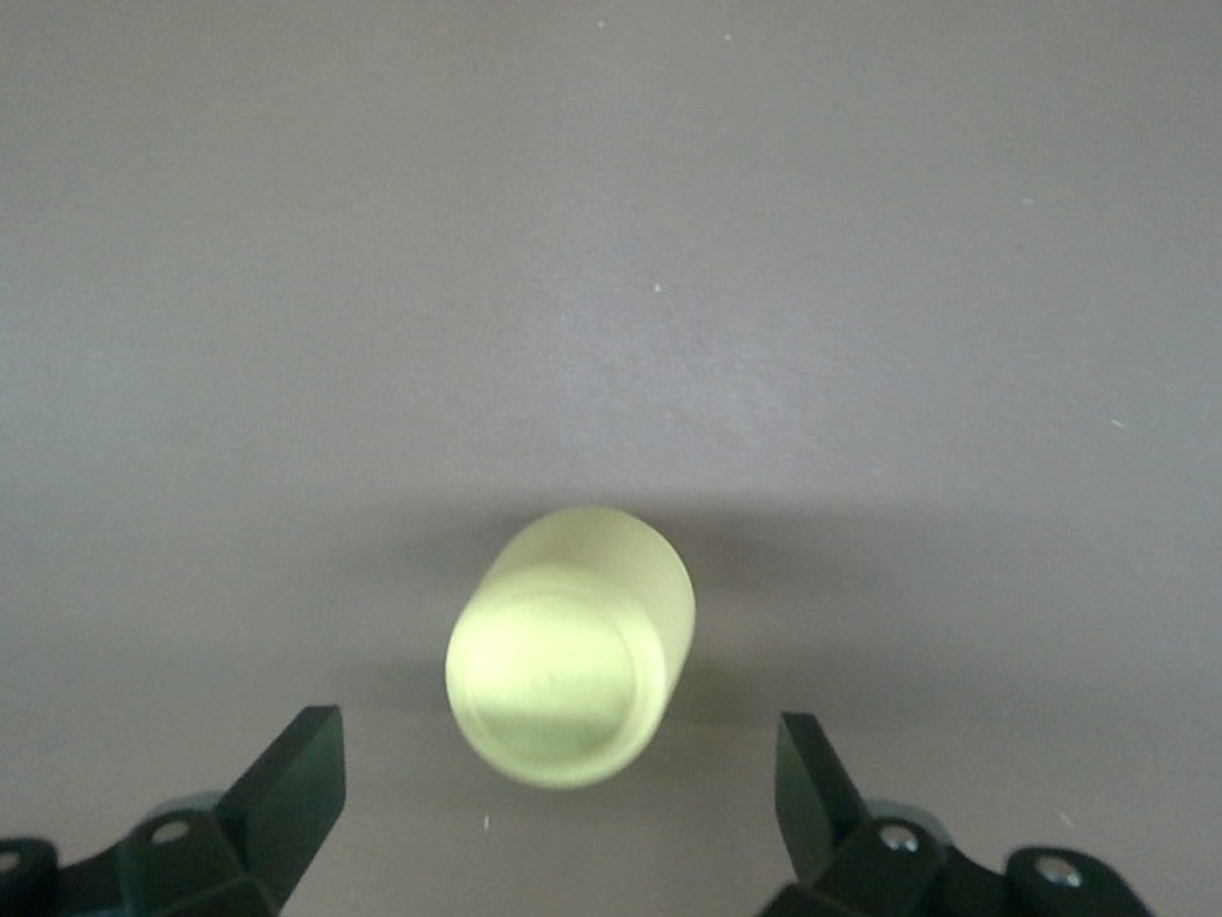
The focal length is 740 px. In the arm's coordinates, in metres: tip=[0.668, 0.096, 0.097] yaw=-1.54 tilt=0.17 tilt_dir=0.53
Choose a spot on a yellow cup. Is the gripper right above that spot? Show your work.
Yellow cup: at (568, 646)
Spot straight below the gripper: (576, 707)
Gap right in the picture ~ -0.002 m
Gap up in the picture ~ 0.015 m
Picture right, in the arm's axes = (cos(yaw), sin(yaw)) = (cos(-1.54), sin(-1.54)) = (0.031, -1.000)
Picture up, in the arm's axes = (-sin(yaw), cos(yaw)) = (1.000, 0.031)
Move = gap right * picture right + gap up * picture up = -0.002 * (0.031, -1.000) + 0.015 * (1.000, 0.031) = (0.015, 0.002) m
New position = tip + move = (0.668, 0.096) + (0.015, 0.002) = (0.683, 0.098) m
Distance to move = sqrt(0.015**2 + 0.002**2) = 0.015 m
Lined up (within 0.02 m)? 0.015 < 0.02, so yes
